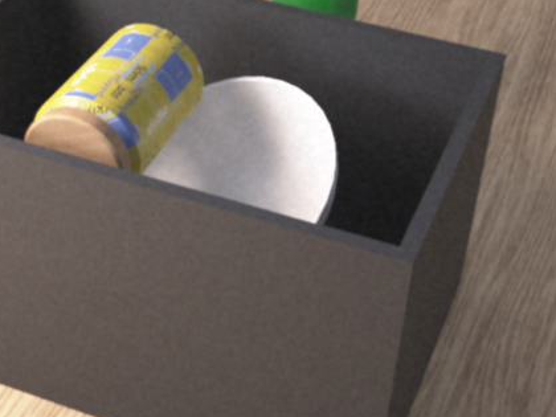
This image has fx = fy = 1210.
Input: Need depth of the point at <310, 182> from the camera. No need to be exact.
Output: ~88 cm
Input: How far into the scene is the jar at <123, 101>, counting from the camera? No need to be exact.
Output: ~79 cm
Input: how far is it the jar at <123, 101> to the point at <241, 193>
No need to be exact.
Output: ~15 cm
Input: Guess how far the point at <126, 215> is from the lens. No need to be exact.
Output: ~75 cm
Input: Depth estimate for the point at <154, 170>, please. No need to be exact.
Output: ~92 cm
